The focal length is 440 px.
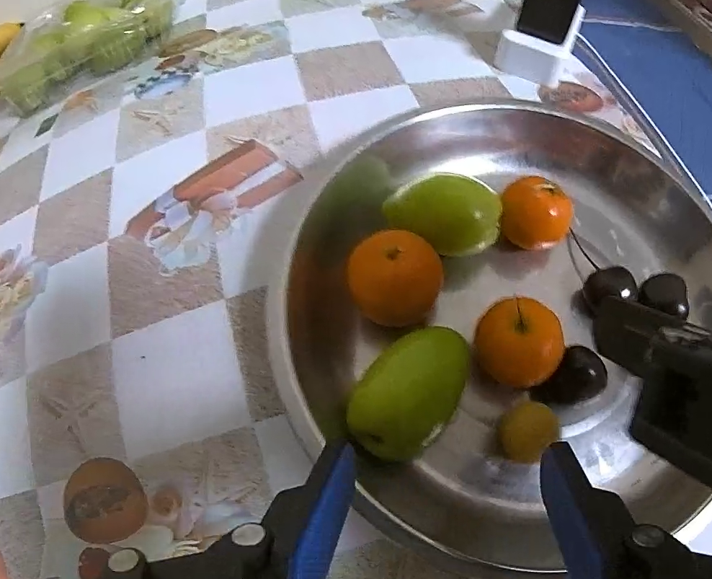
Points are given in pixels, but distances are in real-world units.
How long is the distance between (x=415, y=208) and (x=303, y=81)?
14.9cm

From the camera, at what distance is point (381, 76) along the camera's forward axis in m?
0.28

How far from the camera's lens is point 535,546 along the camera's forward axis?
0.13 m

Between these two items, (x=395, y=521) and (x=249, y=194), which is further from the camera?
(x=249, y=194)

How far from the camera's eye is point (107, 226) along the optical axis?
23.2 cm

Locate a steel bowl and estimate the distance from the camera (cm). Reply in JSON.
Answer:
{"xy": [710, 228], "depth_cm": 17.9}

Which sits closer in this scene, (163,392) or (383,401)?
(383,401)

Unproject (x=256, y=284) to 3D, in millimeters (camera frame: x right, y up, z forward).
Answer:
(-48, 3, 209)

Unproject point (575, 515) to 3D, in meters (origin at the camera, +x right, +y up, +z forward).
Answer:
(0.044, -0.047, 0.074)

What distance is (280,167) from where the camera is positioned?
0.791 ft

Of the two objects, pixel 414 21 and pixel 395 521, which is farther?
pixel 414 21

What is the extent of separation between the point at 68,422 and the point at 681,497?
0.29 metres

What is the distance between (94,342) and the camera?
20.1cm

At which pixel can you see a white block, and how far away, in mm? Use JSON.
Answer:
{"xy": [529, 56], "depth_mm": 260}

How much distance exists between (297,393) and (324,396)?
15mm

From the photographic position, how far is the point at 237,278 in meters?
0.21

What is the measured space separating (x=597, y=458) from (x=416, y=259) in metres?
0.12

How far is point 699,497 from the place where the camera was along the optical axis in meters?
0.12

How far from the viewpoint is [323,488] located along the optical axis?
9.2 centimetres
